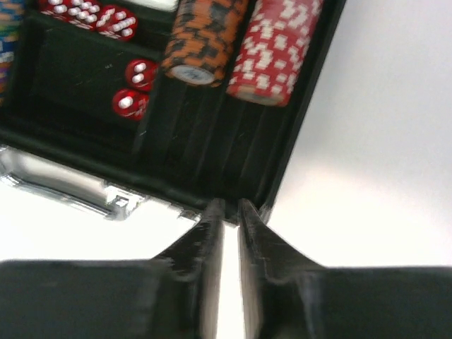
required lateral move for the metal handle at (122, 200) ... left
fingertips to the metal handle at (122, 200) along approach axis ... 36 millimetres
